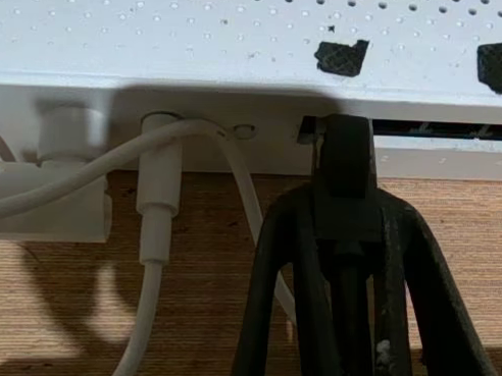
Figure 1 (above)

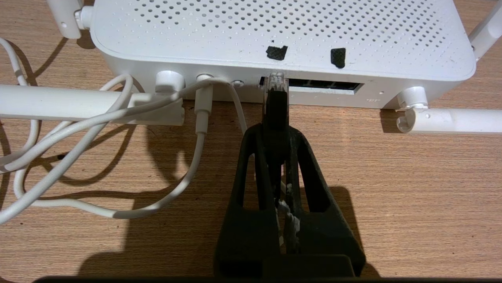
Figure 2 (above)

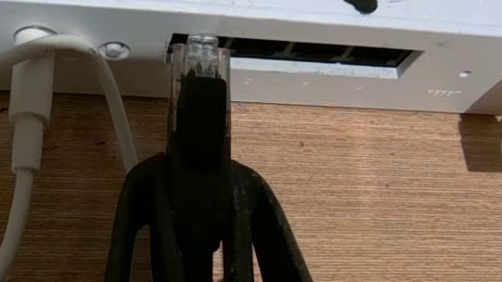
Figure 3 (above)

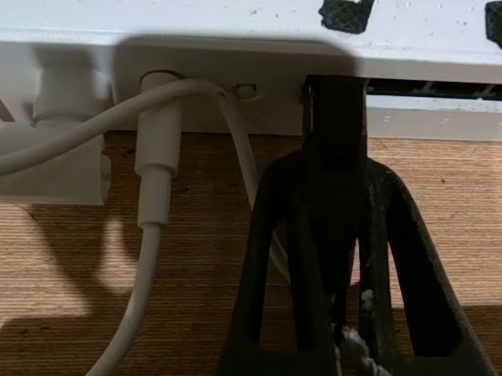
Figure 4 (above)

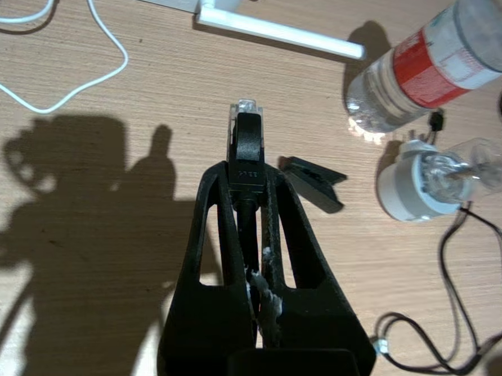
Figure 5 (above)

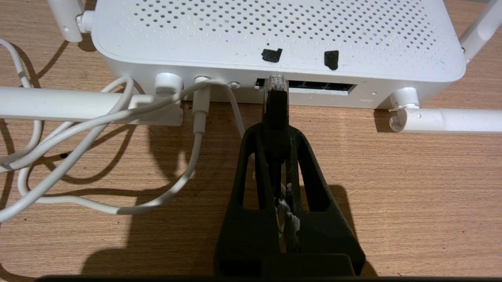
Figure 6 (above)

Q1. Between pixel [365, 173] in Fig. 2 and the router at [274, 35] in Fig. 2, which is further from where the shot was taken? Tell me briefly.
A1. I think pixel [365, 173] in Fig. 2.

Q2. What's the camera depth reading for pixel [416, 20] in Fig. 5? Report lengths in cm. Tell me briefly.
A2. I'd estimate 46.9 cm.

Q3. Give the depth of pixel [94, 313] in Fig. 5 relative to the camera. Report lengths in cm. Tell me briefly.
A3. 23.2 cm, roughly.

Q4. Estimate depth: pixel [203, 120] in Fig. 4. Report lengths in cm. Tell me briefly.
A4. Its depth is about 12.9 cm.

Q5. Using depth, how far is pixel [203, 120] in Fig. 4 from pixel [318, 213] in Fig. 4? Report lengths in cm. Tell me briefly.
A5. I get 4.1 cm.

